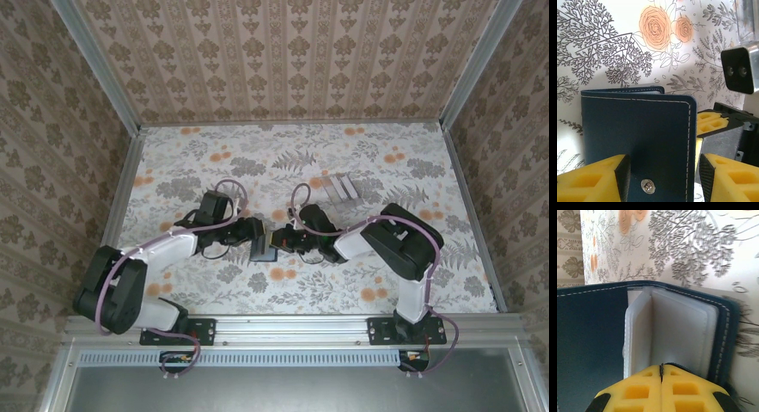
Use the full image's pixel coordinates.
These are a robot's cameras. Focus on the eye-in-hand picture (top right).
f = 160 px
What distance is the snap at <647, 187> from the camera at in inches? 3.8 inches
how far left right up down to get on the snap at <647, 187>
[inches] 0.4 inches to the left and 0.6 inches down
